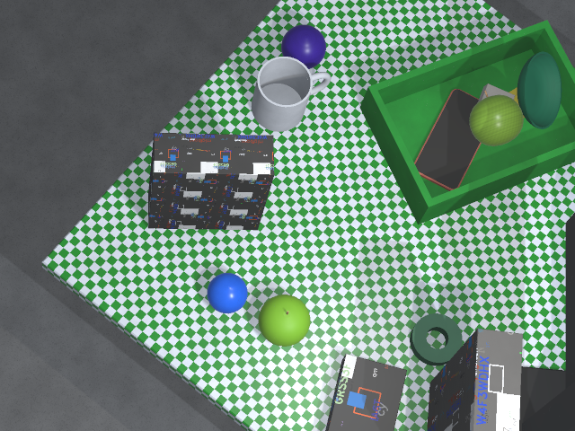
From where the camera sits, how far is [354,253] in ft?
7.153

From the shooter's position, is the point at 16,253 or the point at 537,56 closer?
the point at 537,56

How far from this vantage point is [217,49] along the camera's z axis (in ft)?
9.804

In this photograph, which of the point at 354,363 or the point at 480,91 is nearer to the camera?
the point at 354,363

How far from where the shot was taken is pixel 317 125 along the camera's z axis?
2.242 meters

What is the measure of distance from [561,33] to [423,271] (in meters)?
1.078

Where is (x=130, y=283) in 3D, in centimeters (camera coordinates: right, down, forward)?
(-22.0, 9.5, 212.6)

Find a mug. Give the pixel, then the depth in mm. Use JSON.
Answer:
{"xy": [284, 92], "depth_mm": 2249}

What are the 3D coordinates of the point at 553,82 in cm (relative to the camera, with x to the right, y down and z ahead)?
(39.4, -19.7, 224.0)

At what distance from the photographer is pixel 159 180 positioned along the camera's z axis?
1.977 meters

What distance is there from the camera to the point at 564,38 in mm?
3089

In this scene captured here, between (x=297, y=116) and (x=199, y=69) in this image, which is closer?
(x=297, y=116)

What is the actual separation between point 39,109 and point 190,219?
872mm

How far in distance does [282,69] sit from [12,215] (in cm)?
82.4

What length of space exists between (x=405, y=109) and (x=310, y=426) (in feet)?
1.658

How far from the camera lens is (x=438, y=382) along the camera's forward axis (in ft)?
6.769

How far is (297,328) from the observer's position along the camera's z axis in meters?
2.070

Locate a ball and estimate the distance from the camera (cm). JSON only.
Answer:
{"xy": [227, 293], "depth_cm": 207.9}

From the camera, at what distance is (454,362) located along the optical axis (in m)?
1.978
